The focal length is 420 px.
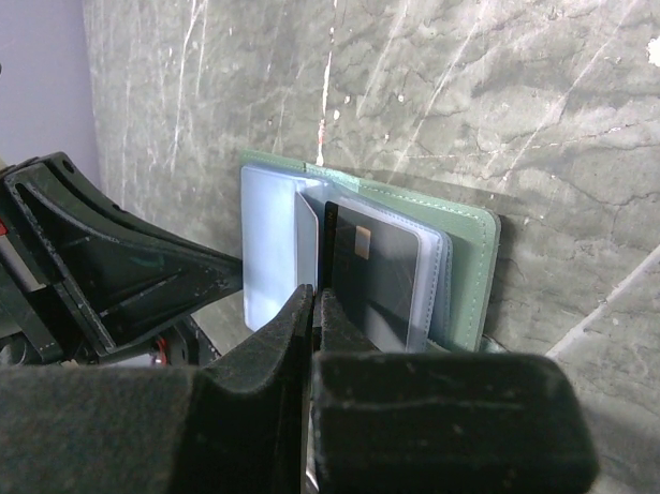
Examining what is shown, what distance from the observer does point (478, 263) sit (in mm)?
123

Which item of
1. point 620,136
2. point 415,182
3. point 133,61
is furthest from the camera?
point 133,61

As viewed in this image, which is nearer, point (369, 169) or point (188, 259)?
point (369, 169)

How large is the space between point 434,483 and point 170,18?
348 mm

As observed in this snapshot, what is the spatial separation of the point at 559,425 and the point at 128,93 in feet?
1.542

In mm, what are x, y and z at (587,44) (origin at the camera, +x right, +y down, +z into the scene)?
(62, -49, 99)

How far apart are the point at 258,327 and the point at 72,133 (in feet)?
1.642

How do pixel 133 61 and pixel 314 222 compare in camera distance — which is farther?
pixel 133 61

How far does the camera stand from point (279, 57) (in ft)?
0.658

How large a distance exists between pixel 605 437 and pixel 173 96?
0.328 m

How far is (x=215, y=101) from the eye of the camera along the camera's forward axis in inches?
10.36

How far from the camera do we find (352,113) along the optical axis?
0.167 metres

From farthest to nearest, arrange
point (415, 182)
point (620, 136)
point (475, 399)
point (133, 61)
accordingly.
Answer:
point (133, 61), point (415, 182), point (620, 136), point (475, 399)

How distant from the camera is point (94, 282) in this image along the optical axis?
213mm

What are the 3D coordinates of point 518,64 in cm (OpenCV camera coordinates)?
(5.1, -4.9, 11.3)

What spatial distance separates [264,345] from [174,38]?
0.286 metres

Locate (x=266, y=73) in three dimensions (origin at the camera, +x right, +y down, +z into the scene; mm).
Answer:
(-32, -87, 211)

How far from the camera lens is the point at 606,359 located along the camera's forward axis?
0.107m

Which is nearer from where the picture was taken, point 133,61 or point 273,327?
point 273,327

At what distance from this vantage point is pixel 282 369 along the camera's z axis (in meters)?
0.078

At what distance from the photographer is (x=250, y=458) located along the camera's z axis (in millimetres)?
53

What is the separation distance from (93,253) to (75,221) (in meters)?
0.019

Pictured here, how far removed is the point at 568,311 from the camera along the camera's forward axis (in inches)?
4.44
